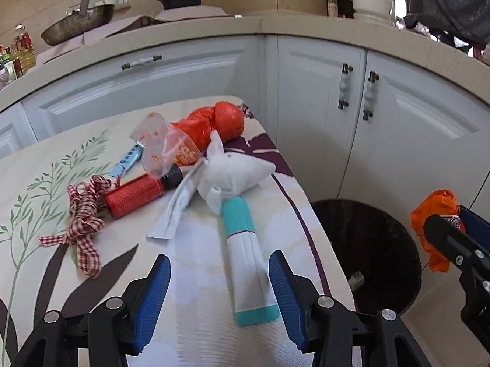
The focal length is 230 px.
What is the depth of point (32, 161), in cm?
31.4
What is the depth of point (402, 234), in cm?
32.7
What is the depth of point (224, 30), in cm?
53.4
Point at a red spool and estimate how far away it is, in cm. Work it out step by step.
Pixel: (138, 196)
Opposite edges: (128, 181), (141, 207)
Apparent span = √((141 - 128)² + (207 - 181)²) = 29 px
Real span ≈ 2.3 cm
Depth = focal length × real span / apparent span = 230 × 2.3 / 29 = 18.2 cm
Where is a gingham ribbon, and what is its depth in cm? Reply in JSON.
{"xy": [87, 220], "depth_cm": 15.1}
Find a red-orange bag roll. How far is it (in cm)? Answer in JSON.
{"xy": [216, 123], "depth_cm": 22.7}
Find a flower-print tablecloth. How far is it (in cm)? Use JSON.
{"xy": [31, 250], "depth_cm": 15.7}
